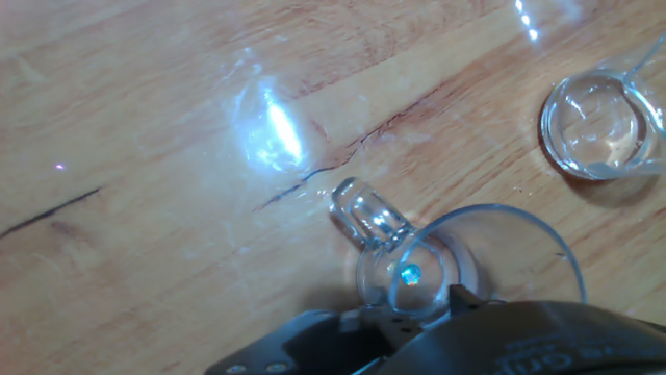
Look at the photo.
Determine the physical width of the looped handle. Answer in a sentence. Edge to edge, the looped handle spans 0.036 m.
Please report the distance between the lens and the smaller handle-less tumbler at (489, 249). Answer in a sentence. From the viewpoint of this photo, the smaller handle-less tumbler at (489, 249) is 0.322 m away.
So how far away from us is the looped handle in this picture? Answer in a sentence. The distance between the lens and the looped handle is 0.333 m.
